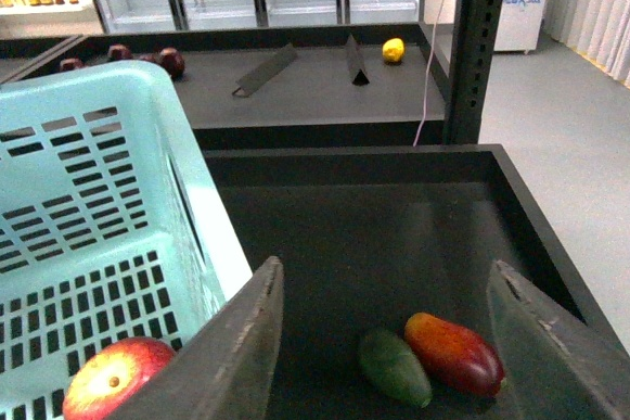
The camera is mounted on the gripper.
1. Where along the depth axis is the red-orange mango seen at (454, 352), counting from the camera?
48.3 centimetres.
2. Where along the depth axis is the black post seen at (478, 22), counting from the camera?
67.5 centimetres.
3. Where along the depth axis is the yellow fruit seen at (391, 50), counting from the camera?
118.8 centimetres.
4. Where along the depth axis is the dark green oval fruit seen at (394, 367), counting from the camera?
47.7 centimetres.
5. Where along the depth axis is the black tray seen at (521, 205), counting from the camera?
65.2 centimetres.
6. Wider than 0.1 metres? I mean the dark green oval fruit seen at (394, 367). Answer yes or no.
No.
